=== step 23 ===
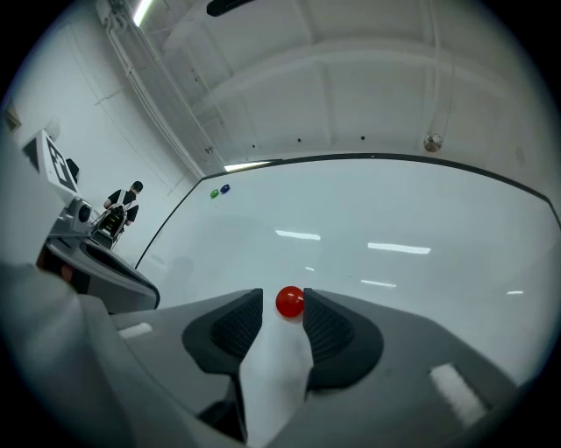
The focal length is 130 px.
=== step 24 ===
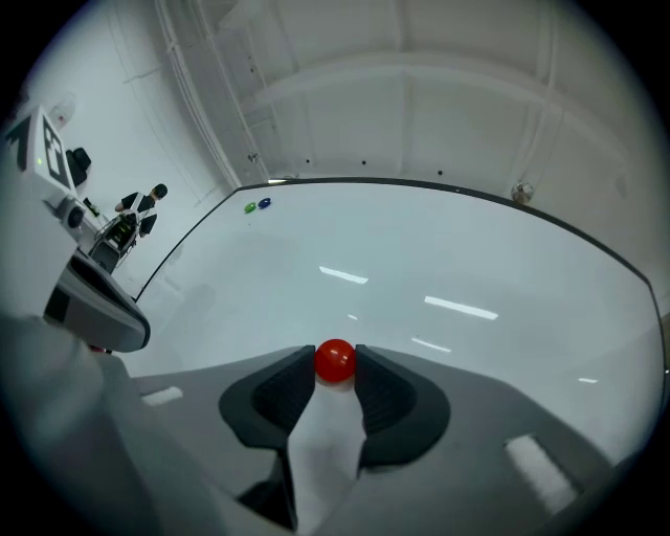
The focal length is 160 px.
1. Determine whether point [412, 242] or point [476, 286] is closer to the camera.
Point [476, 286].
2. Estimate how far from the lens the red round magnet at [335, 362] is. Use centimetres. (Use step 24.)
Approximately 10.0 cm.
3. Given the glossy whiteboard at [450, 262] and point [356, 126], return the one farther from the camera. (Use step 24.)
Point [356, 126] is further away.
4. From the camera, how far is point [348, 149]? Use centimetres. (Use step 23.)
Approximately 187.8 cm.
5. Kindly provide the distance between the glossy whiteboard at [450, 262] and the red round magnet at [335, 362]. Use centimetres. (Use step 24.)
Best guess: 13.0 cm.
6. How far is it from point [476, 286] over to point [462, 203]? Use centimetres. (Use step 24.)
Best guess: 12.7 cm.
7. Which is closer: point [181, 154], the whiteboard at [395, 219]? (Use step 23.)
The whiteboard at [395, 219], by the look of it.
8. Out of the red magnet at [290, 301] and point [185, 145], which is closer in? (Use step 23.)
The red magnet at [290, 301].
